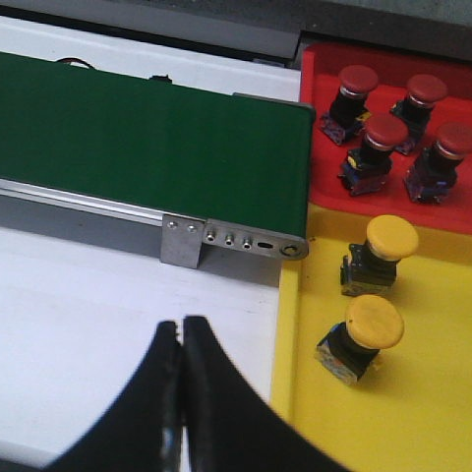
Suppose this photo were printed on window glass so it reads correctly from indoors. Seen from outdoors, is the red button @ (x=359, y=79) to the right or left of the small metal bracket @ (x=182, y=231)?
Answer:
Left
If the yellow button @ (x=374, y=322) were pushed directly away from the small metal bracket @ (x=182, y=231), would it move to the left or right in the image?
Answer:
Right
